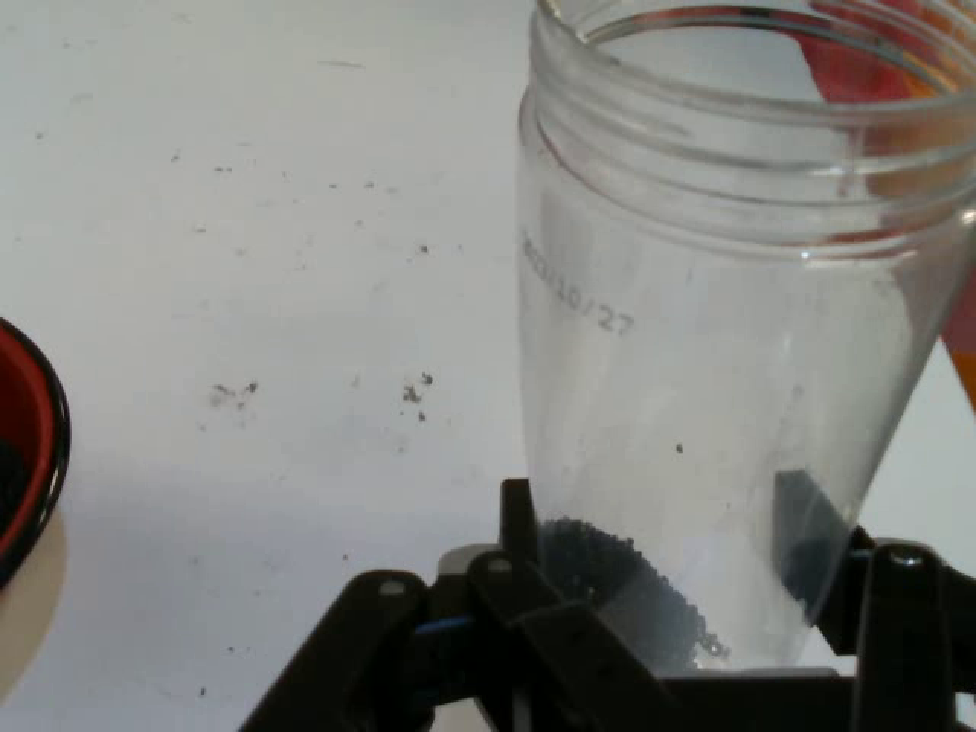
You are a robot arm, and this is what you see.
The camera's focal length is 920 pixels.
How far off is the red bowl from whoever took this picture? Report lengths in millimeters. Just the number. 278
